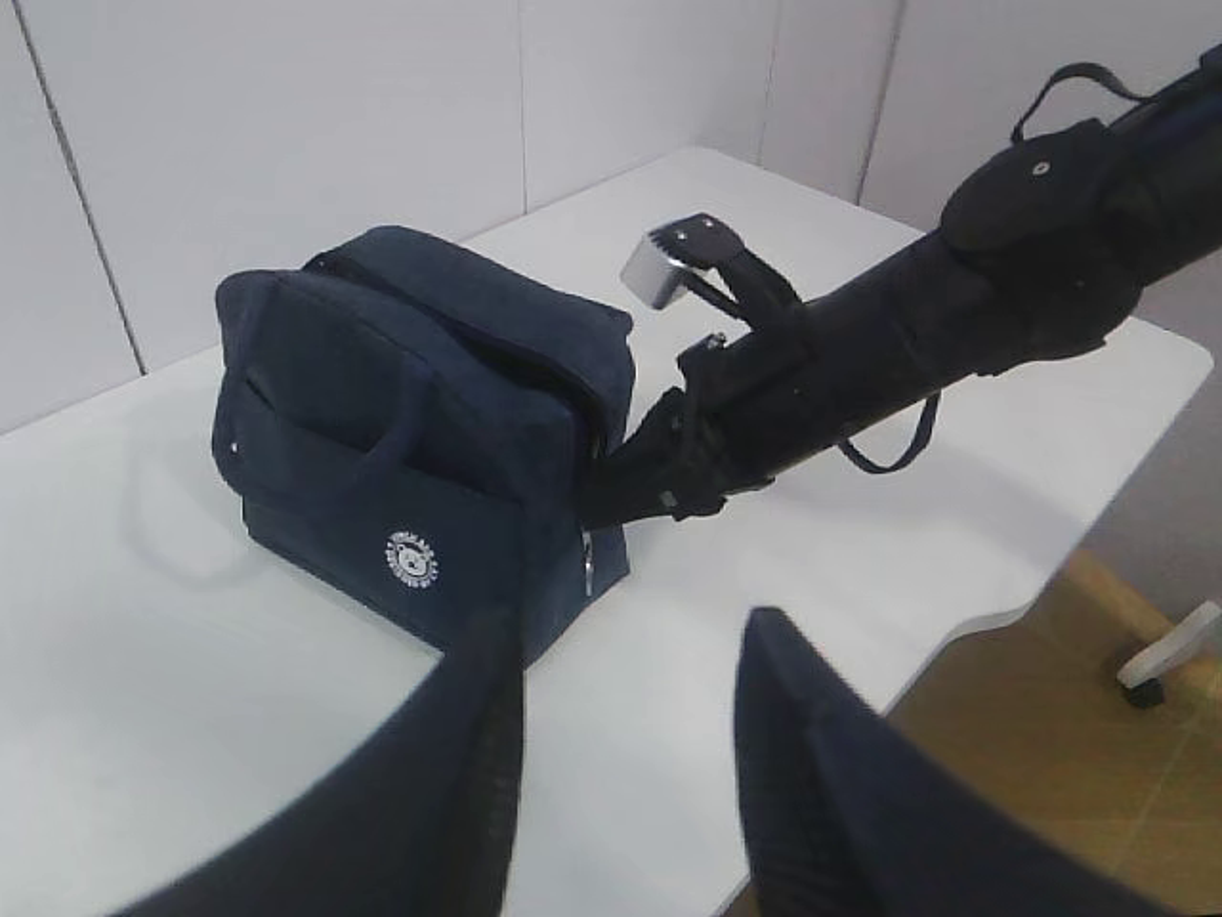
Input: How far from the camera would you say the bag at pixel column 417, row 405 is? Reply in plain English.
Output: 16.9 inches.
Input: How far from the camera would you say the round white logo is? Reply in plain English.
Output: 19.1 inches.
Input: Quick check: the bag at pixel column 417, row 405 wider than 3.5 inches? Reply YES or NO.
Output: YES
